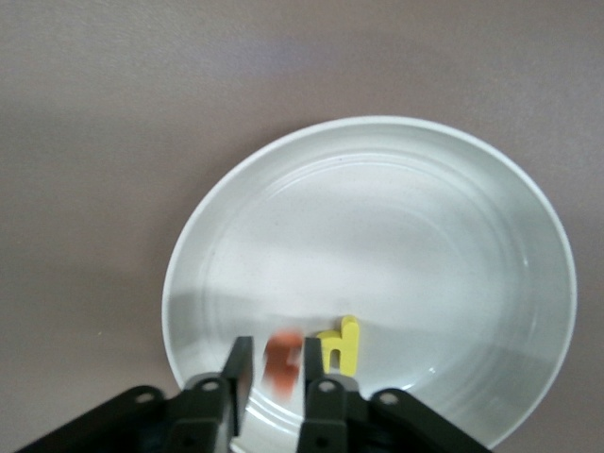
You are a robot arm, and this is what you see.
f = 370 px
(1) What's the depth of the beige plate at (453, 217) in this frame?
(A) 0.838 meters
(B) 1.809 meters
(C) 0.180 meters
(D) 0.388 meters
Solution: (C)
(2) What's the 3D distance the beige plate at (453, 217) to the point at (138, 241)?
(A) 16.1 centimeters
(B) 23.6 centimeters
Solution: (A)
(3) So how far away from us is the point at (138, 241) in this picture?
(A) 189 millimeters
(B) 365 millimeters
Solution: (A)
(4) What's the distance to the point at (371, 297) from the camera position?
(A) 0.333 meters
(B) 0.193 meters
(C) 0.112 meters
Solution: (B)
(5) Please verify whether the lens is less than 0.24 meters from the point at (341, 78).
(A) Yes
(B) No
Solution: (A)
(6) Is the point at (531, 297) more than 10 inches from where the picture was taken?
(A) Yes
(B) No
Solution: (B)
